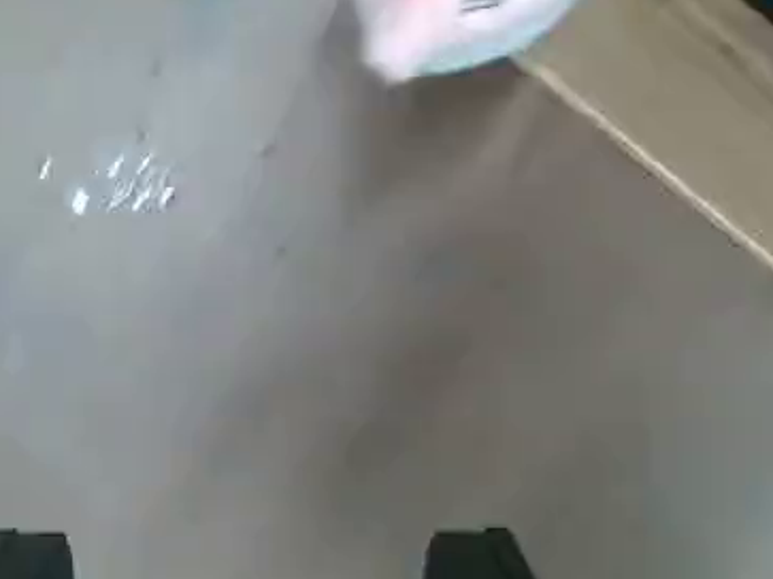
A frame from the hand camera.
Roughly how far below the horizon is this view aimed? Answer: 79 deg
